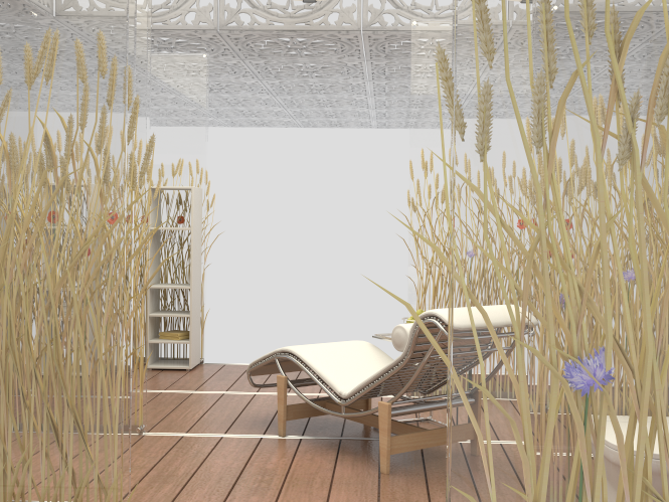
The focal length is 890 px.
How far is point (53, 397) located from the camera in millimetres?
2481

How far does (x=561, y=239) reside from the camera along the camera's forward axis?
1153mm

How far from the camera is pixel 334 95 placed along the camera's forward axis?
36.2 ft

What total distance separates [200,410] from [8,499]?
3206mm

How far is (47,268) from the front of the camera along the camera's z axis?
2.47 m

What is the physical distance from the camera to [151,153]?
2493 millimetres

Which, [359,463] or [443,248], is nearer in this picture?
[359,463]

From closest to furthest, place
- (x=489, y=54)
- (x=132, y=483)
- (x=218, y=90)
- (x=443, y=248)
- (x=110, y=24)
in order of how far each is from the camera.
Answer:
(x=489, y=54) → (x=110, y=24) → (x=132, y=483) → (x=443, y=248) → (x=218, y=90)

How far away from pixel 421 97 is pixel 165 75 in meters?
2.46

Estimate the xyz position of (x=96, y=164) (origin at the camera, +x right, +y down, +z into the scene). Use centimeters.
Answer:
(-65, -24, 245)

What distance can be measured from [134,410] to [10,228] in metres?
2.73

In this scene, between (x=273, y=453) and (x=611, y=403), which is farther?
(x=273, y=453)

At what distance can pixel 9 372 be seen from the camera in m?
2.49

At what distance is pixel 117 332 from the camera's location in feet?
8.09

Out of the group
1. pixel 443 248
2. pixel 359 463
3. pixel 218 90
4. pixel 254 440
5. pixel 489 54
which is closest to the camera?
pixel 489 54

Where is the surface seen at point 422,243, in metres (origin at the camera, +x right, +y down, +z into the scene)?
(0.60, -0.05, 6.15)

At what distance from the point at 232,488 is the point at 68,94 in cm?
225

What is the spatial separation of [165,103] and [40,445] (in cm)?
534

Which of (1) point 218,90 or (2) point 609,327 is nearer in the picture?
(2) point 609,327

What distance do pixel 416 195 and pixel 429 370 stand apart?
6.22 feet

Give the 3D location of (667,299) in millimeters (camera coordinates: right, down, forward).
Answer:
(430, 62, 1147)

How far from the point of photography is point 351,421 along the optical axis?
17.8 ft

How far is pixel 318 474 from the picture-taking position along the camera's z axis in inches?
169
